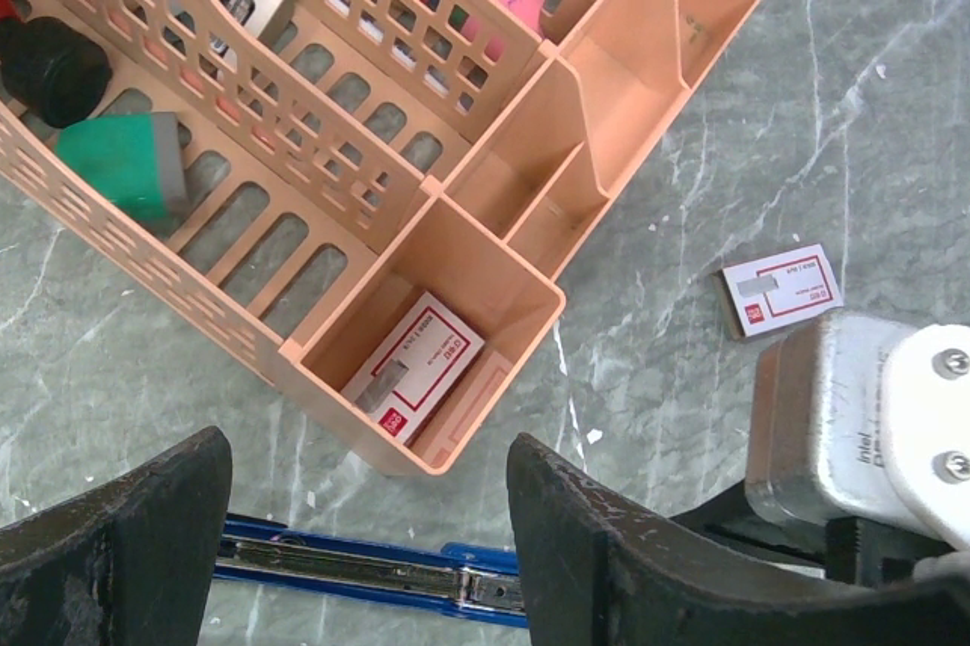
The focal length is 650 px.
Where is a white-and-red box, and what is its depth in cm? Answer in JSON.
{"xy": [415, 366], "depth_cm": 29.9}
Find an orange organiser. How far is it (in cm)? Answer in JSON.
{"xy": [543, 112], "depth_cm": 28.2}
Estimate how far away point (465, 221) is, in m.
0.240
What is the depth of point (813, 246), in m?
0.363
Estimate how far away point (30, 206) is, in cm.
29.3
